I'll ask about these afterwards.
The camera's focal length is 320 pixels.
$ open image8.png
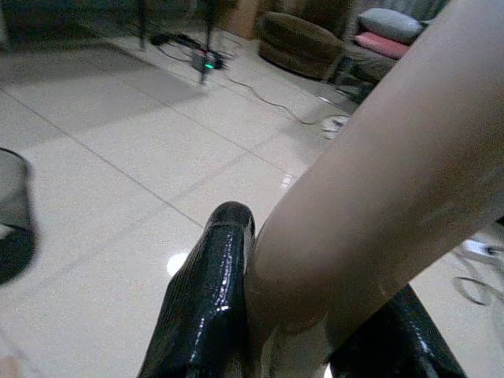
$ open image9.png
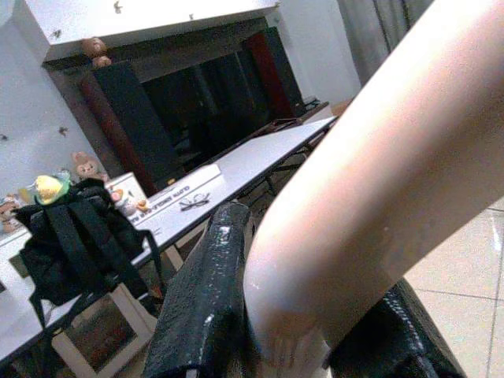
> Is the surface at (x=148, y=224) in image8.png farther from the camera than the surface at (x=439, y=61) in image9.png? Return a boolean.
True
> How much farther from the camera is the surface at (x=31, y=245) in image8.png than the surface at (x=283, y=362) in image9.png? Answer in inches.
28.3 inches.
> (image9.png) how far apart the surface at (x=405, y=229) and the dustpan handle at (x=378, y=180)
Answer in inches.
0.5 inches.
